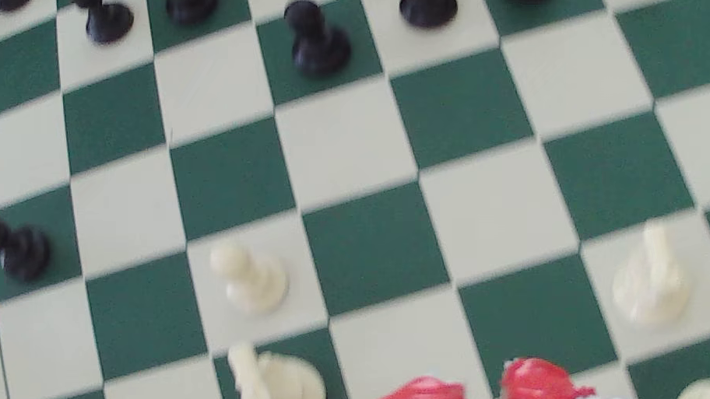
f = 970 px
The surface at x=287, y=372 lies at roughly twenty-four centimetres from the camera.
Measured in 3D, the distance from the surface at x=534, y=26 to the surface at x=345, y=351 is eleven centimetres.
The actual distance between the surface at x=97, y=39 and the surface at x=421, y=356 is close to fifteen centimetres.
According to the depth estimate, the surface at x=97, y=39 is thirty-one centimetres from the camera.
